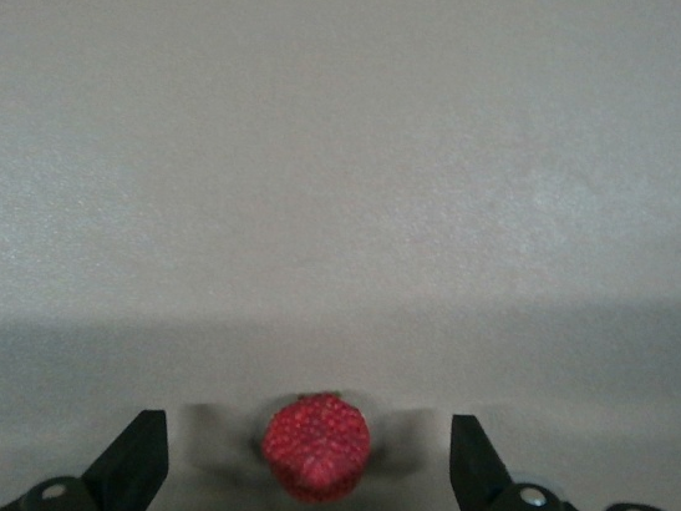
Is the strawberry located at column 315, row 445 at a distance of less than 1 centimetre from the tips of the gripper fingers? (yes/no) No.
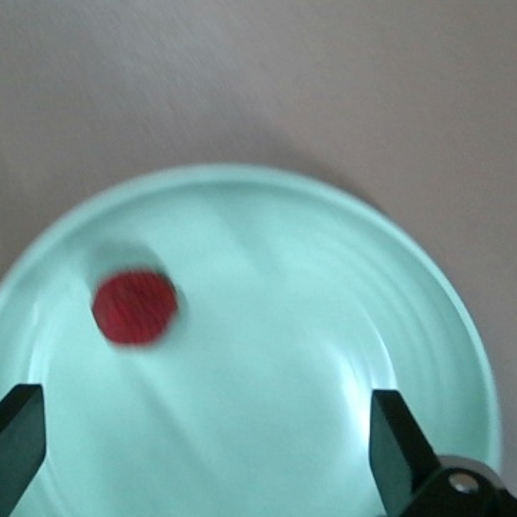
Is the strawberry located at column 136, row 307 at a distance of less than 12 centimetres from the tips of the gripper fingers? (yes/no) Yes.
